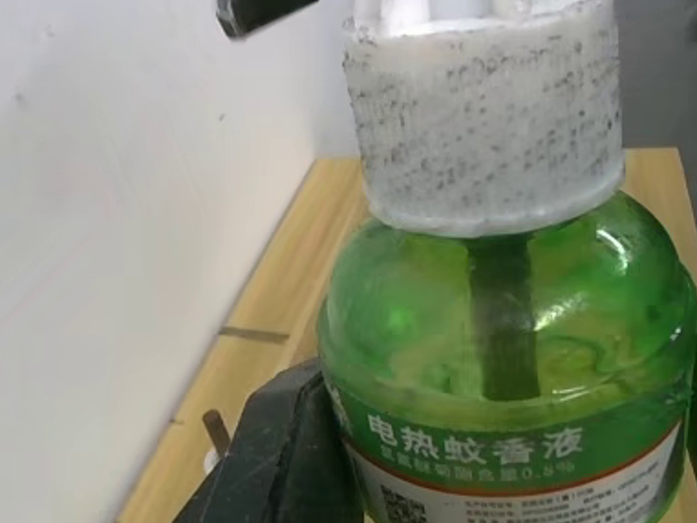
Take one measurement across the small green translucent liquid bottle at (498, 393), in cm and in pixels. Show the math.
Real size ≈ 3.7 cm
Opposite edges: (337, 412), (689, 371)
Apparent size = √((689 - 337)² + (412 - 371)²) = 354 px
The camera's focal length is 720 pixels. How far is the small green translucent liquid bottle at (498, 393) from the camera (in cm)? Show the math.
Depth = focal length · real size / apparent size = 720 · 3.7 / 354 = 7.5 cm
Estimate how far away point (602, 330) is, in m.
0.070
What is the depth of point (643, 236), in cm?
7.4
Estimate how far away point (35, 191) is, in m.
0.274
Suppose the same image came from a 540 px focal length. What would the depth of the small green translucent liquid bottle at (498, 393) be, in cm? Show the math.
Depth = focal length · real size / apparent size = 540 · 3.7 / 354 = 5.6 cm
